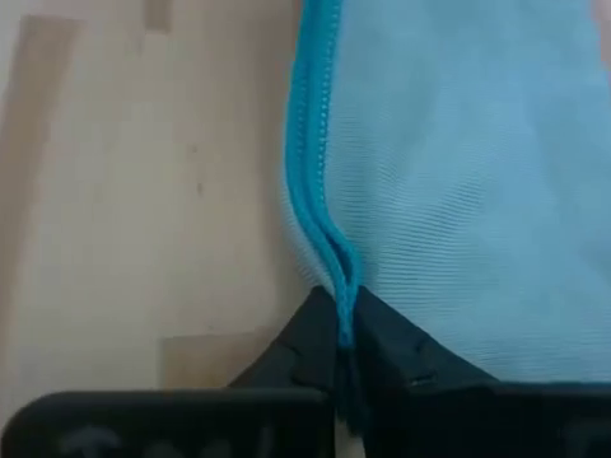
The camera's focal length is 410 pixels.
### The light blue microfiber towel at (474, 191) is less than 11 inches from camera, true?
Yep

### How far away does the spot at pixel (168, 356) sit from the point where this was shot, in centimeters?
9.9 centimeters

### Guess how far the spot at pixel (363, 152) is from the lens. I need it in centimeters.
13.7 centimeters

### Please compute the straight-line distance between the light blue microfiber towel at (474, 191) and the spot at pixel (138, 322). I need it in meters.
0.113 meters

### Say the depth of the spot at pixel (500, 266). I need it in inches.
5.3 inches

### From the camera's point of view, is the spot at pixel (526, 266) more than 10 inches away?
Nope

